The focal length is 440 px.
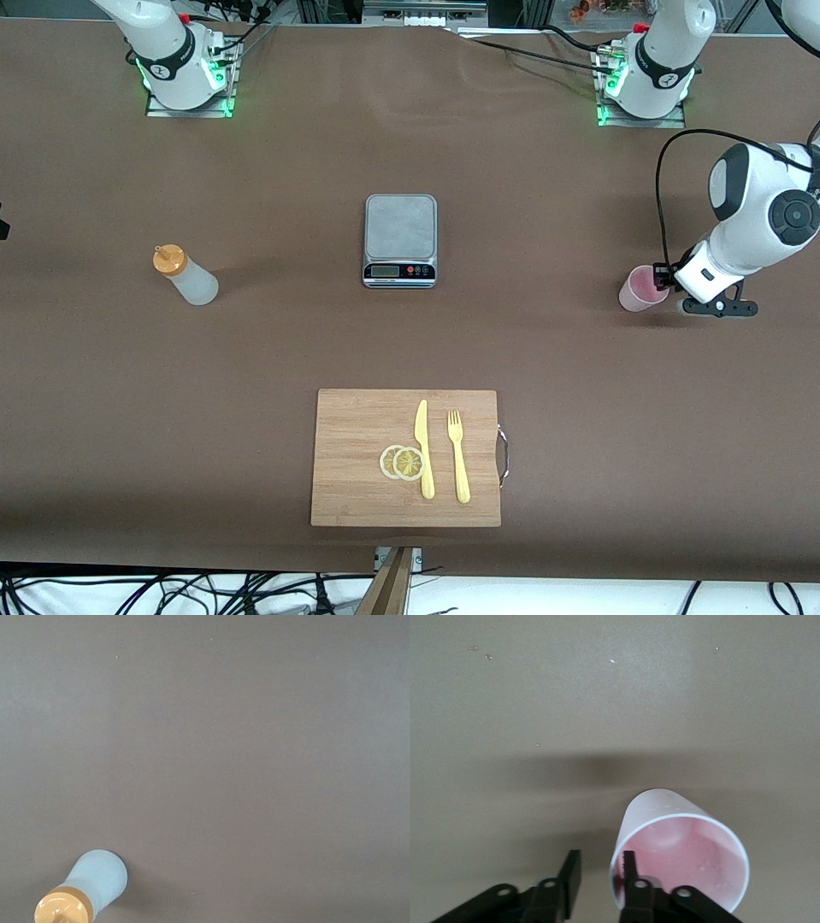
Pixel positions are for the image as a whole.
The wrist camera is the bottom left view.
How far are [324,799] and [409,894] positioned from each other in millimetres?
164

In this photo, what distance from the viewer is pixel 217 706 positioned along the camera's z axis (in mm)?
549

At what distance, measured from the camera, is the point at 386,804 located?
55.1 cm

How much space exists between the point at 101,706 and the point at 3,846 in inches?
8.85

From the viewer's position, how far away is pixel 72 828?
0.555m

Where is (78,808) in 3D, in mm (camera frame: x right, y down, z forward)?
(-162, 50, 554)

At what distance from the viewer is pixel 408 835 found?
55.2cm

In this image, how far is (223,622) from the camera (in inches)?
21.49

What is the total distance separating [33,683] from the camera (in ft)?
1.804

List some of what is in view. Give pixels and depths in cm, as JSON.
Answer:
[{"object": "bottle", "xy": [83, 899], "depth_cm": 40.7}]

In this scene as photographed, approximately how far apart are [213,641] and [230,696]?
0.069 m

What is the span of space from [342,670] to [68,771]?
1.183 ft

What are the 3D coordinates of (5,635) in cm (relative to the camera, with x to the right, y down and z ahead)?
(-25.0, -16.6, 54.9)

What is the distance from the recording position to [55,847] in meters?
0.556

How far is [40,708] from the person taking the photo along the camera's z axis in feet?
1.807
